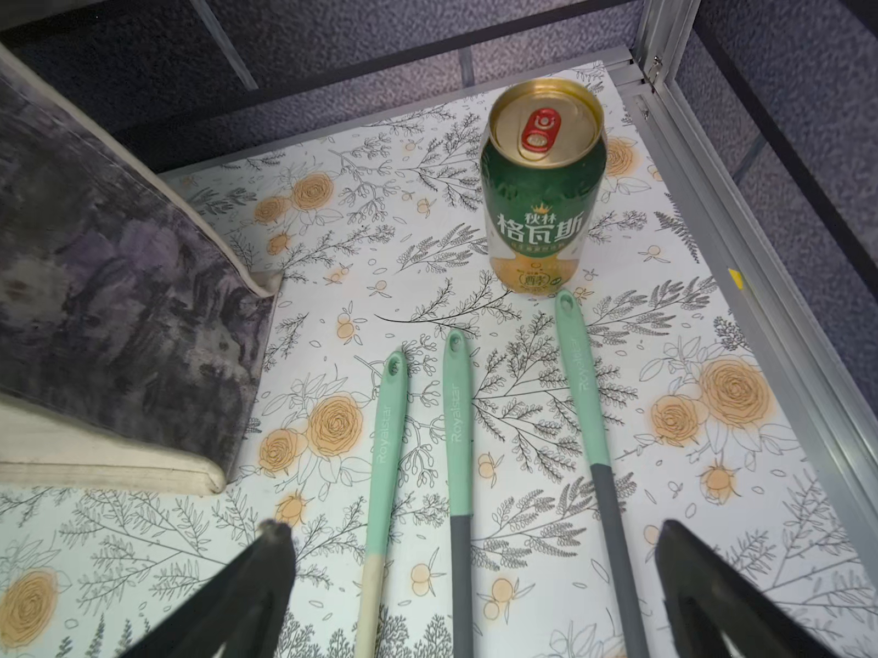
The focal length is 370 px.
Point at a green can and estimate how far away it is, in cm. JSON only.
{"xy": [544, 156], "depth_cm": 17.3}
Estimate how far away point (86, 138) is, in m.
0.197
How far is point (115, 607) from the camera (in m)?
0.229
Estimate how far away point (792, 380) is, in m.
0.245
